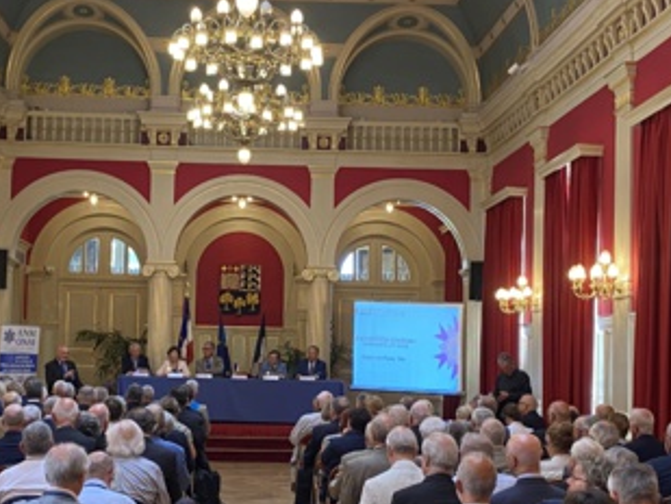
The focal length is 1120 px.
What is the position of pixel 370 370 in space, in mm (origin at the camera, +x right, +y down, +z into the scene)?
(508, 1740, 16461)

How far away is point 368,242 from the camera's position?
2235cm

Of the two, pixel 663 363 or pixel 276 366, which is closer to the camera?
pixel 663 363

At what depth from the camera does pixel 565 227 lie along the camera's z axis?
44.1 feet

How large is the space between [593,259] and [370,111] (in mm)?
6699

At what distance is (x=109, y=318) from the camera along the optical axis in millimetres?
21312

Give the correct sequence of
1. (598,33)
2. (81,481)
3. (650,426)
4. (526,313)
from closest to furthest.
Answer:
(81,481) → (650,426) → (598,33) → (526,313)

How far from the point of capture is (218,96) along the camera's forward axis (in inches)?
457

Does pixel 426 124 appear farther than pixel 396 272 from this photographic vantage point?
No

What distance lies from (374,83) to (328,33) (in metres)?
1.16

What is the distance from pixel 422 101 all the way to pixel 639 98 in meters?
7.25

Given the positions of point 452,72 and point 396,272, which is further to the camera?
point 396,272

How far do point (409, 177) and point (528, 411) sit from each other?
700 centimetres

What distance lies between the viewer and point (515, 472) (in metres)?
5.67

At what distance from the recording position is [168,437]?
8.67 meters

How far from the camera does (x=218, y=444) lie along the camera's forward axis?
1517cm

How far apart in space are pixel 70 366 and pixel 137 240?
19.9ft

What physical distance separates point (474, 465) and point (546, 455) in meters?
5.23

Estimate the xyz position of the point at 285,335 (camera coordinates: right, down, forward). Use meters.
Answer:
(-0.96, 1.60, 21.40)

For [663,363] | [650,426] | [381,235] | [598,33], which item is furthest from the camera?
[381,235]

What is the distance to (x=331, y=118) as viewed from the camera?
17.8m

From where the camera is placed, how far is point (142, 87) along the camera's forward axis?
18.1 m

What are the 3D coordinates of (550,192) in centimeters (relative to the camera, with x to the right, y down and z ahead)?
(272, -75, 1440)
